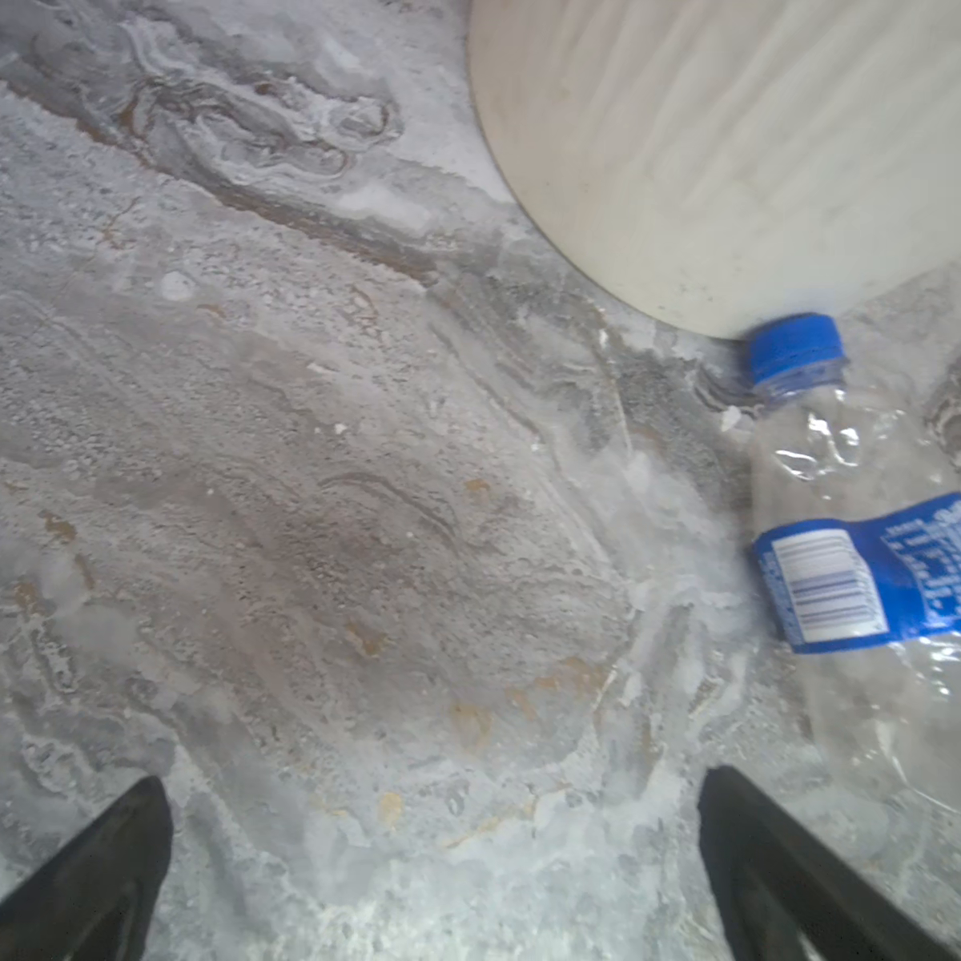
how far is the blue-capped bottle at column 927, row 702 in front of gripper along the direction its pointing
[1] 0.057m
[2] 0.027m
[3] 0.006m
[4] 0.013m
1
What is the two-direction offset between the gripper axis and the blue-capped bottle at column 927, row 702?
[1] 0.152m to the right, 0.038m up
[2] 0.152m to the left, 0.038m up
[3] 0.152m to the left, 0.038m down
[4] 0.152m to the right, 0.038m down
4
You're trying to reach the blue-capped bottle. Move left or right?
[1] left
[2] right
2
